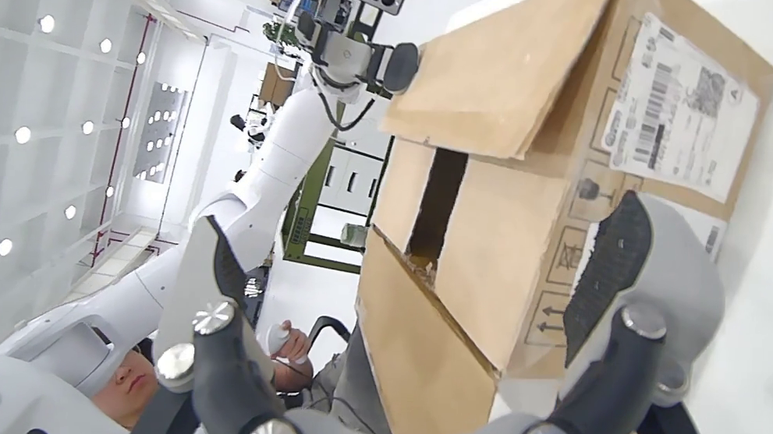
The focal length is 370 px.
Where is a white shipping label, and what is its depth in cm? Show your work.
Position in the image: (679, 101)
Edge pixels: (660, 182), (705, 54)
Size in pixels = √((705 − 660)² + (182 − 54)²) = 136 px
True size ≈ 8.0 cm
Depth = focal length × true size / size in pixels = 370 × 8.0 / 136 = 21.8 cm
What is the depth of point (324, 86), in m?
0.522
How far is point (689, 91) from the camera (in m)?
0.210
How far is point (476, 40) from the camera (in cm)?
30.9
